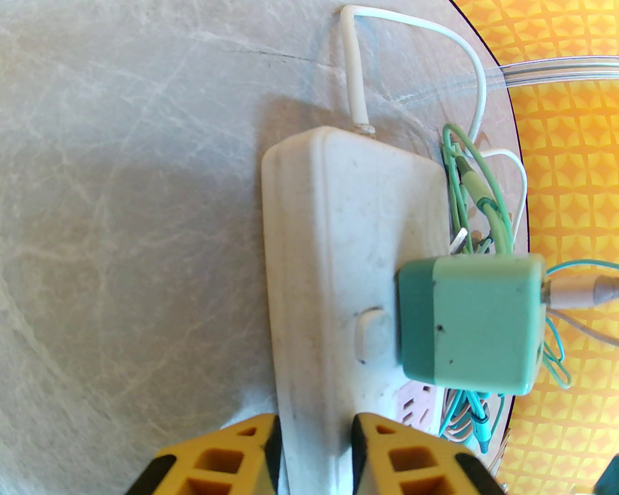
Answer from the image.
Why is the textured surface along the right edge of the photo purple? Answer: It is yellow-orange, not purple.
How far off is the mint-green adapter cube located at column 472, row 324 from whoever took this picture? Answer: Roughly 0.087 meters.
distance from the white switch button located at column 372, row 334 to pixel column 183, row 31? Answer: I get 0.115 meters.
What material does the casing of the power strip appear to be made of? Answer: The casing of the power strip appears to be made of plastic.
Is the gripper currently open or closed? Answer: It is open.
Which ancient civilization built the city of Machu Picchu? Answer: Machu Picchu was built by the Inca civilization.
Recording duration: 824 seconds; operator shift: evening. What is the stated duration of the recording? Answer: The stated duration of the recording is 824 seconds.
